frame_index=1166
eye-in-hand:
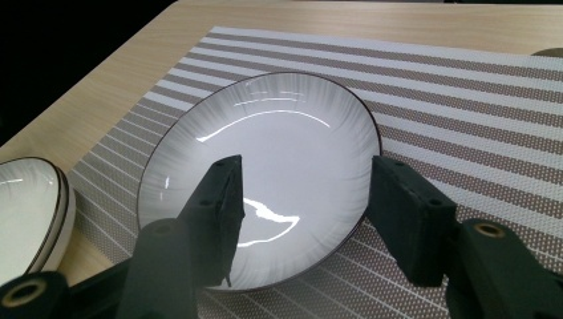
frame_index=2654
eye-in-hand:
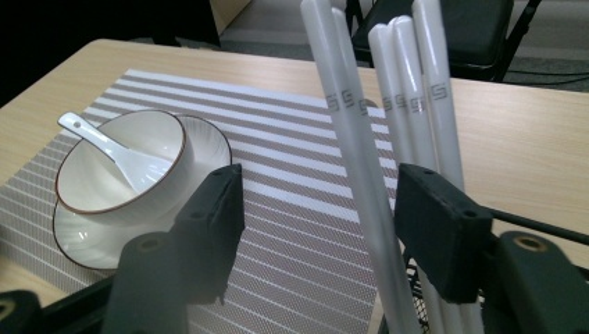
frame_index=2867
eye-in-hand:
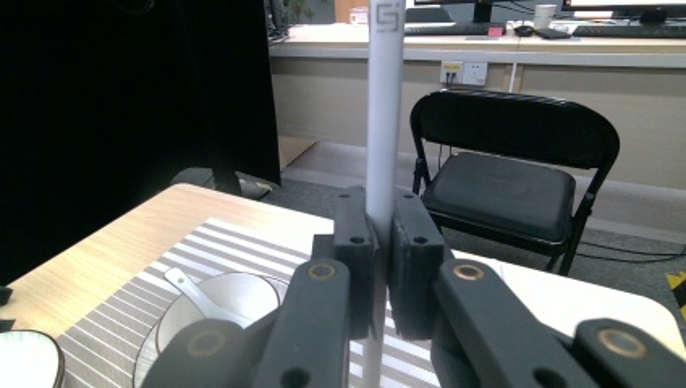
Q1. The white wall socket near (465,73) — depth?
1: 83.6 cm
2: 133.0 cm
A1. 2

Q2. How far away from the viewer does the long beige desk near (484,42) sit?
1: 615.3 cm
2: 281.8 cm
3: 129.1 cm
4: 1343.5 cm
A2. 3

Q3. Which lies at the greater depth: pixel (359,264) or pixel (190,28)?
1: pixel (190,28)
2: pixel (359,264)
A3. 1

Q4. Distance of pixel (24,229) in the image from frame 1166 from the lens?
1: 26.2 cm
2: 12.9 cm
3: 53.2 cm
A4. 1

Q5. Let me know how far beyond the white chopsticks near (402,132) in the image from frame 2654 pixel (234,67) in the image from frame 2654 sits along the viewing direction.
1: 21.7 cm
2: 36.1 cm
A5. 2

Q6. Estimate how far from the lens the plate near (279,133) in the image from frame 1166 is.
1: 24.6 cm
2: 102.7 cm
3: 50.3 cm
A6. 1

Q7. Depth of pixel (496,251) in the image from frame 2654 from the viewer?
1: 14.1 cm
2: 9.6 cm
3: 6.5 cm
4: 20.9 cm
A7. 3

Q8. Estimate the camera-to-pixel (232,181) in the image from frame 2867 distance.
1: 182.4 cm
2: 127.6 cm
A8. 1

